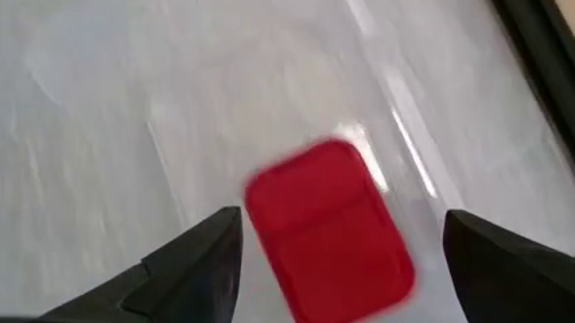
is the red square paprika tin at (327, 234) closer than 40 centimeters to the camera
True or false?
true
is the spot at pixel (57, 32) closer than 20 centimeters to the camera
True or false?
false
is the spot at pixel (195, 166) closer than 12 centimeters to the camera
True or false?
false
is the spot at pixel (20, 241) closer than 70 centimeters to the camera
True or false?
true
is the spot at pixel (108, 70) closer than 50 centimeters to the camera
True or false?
true
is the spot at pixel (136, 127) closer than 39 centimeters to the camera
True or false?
true
